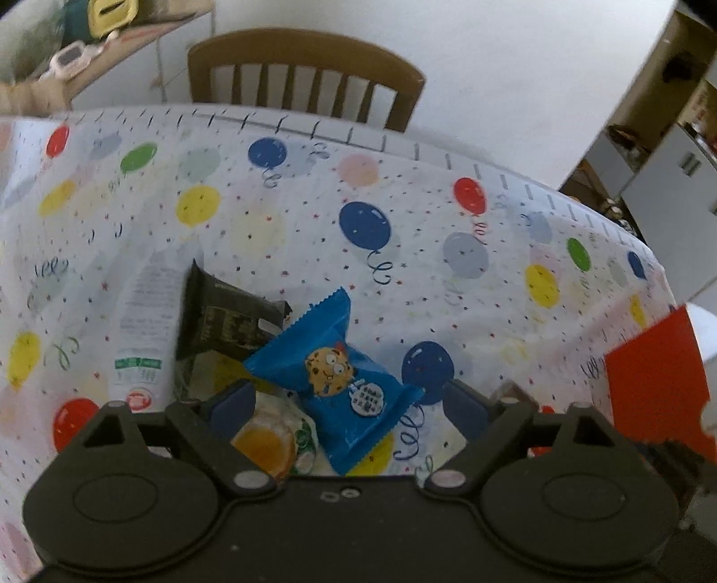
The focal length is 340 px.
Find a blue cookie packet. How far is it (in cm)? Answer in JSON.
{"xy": [341, 377], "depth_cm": 16.6}
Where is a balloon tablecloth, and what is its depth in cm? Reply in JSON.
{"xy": [403, 269], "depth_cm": 25.5}
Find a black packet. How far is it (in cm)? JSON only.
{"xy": [224, 323], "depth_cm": 16.1}
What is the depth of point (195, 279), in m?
0.16
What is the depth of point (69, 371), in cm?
15.7
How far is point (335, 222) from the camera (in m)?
0.27
